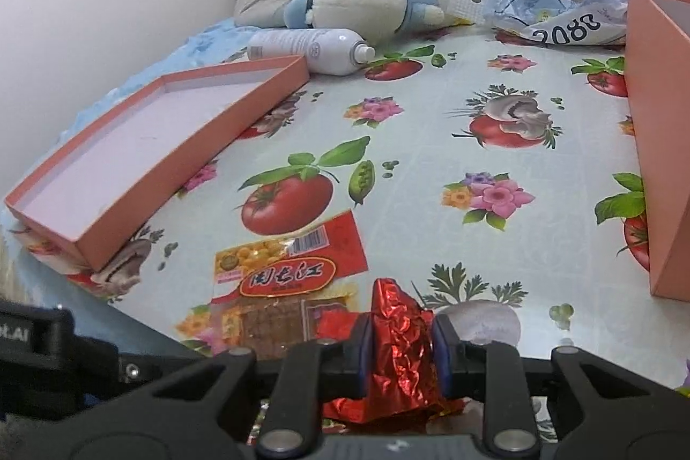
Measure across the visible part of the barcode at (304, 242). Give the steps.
True span ≈ 2.5 cm
Endpoints: (289, 248), (327, 235)
Apparent span = sqrt((327 - 289)^2 + (248 - 235)^2) = 40 px
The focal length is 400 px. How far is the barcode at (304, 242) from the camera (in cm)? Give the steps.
Depth = focal length * true span / apparent span = 400 * 2.5 / 40 = 25.0 cm
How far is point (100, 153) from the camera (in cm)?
42.9
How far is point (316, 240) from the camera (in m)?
0.243
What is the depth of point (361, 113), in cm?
37.2
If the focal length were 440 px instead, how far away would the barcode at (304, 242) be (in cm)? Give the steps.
Depth = focal length * true span / apparent span = 440 * 2.5 / 40 = 27.5 cm
